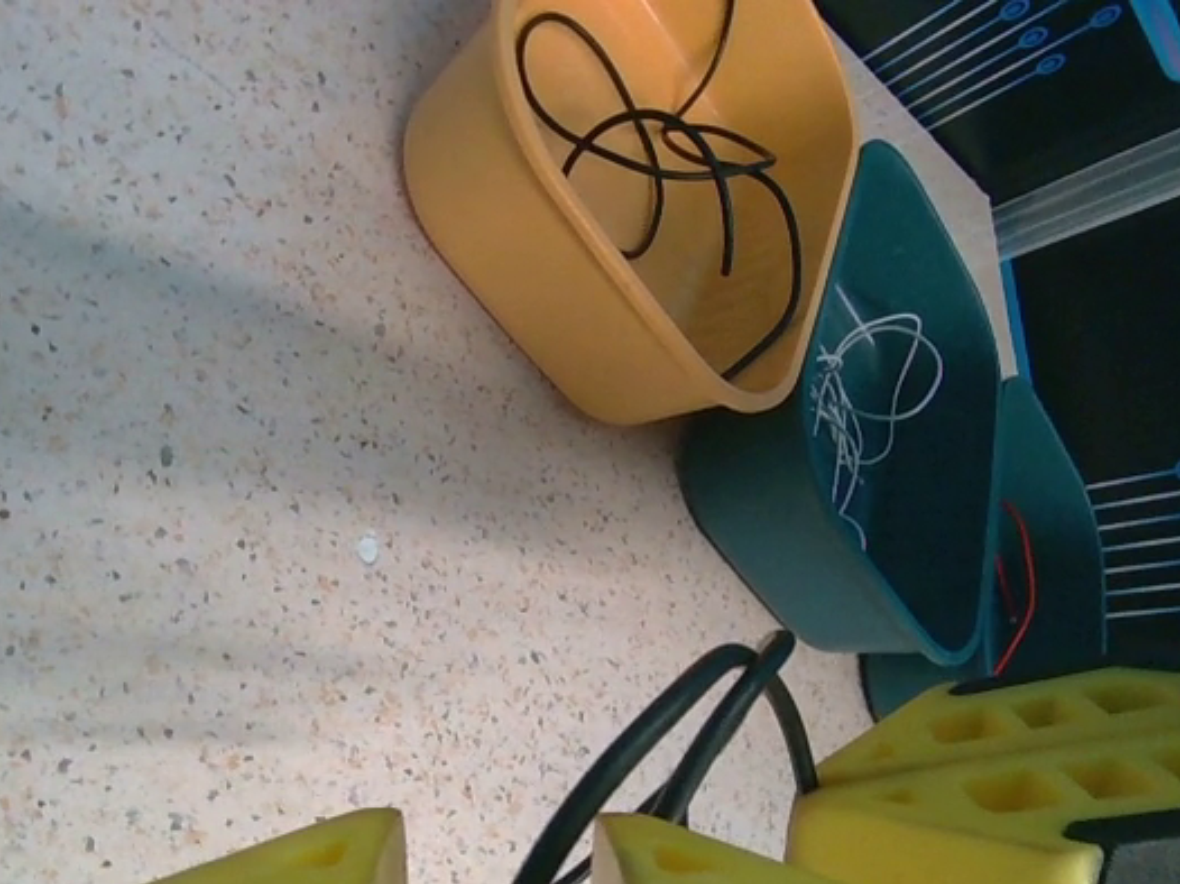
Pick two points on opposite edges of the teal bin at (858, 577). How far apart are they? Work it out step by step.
Real span ~ 23.9 cm
Edge pixels: (823, 647), (862, 148)
Span in pixels = sqrt((862 - 823)**2 + (647 - 148)**2) = 501 px
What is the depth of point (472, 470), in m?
0.291
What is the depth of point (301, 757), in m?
0.231
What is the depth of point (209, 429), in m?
0.230
